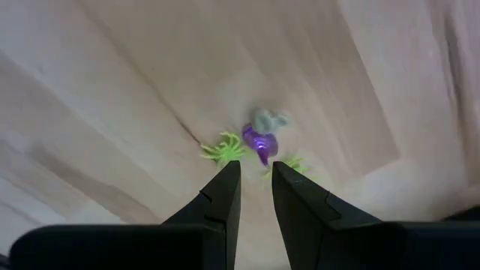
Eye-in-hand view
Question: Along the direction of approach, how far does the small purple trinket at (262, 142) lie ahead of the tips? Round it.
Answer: 3 cm or so.

